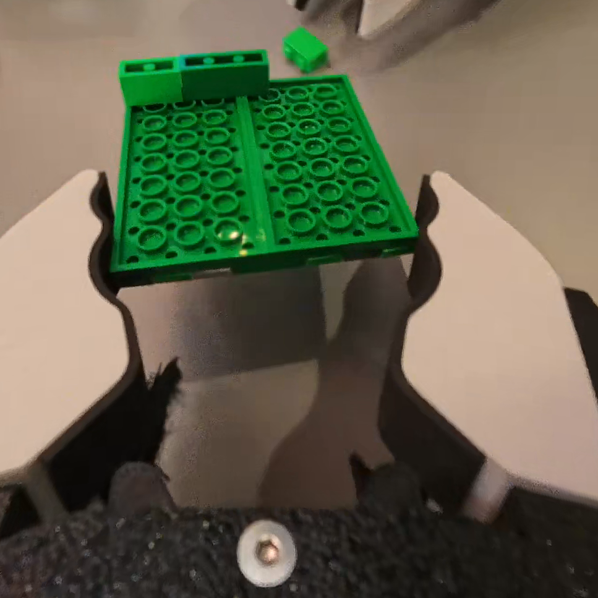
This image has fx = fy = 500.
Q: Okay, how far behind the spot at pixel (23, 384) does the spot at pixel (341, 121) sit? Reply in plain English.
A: The difference in camera distance, the spot at pixel (341, 121) minus the spot at pixel (23, 384), is 57 mm.
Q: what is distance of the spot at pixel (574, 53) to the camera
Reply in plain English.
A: From where the picture was taken, the spot at pixel (574, 53) is about 183 mm away.
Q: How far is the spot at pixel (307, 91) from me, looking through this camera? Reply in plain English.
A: Judging by eye, the spot at pixel (307, 91) is 133 mm from the camera.
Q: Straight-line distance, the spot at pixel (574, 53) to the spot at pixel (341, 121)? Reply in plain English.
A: Between the spot at pixel (574, 53) and the spot at pixel (341, 121), the distance is 118 mm.
